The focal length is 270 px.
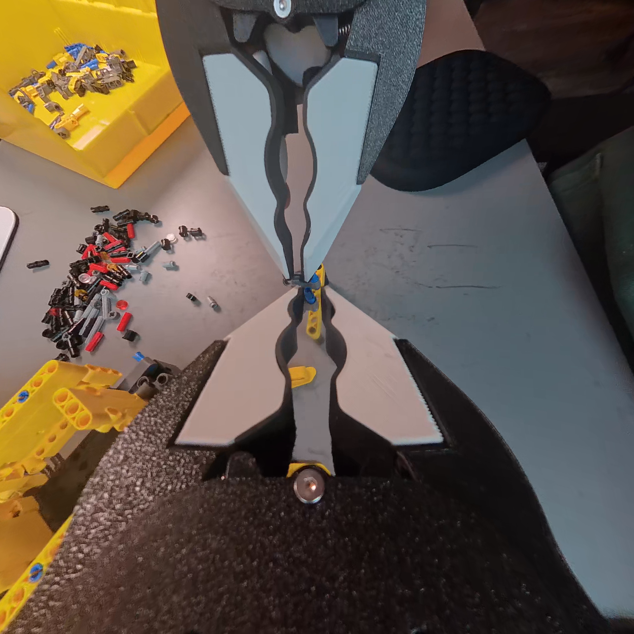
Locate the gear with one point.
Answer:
[296,278]

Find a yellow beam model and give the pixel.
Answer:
(51, 411)

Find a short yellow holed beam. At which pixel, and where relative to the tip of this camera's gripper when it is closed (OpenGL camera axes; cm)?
(314, 314), offset (-0.2, -1.2, -4.4)

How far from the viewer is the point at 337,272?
21.5 cm

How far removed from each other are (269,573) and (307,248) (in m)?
0.127

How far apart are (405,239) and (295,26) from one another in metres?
0.153

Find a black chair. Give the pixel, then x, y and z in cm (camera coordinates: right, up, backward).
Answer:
(463, 120), at (12.9, 17.3, -23.4)

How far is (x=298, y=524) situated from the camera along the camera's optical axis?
0.047 meters

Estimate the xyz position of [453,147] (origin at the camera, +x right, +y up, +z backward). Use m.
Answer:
(0.116, 0.144, -0.225)

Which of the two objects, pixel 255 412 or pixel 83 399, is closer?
pixel 255 412

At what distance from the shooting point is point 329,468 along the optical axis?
0.542 feet

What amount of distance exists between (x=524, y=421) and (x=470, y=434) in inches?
5.40

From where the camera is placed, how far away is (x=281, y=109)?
112 mm

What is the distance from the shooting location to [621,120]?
12.51 inches

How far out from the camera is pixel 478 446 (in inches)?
2.49

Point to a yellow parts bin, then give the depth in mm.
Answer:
[75, 75], 343 mm

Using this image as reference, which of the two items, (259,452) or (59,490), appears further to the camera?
(59,490)

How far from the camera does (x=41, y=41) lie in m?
0.354

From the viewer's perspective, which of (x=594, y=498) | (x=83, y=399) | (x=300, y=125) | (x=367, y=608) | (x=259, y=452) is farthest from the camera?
(x=300, y=125)

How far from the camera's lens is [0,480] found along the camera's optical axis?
0.132 meters

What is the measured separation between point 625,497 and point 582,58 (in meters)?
2.121

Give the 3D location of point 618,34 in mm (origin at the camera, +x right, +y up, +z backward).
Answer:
(1520, 1422, -1339)
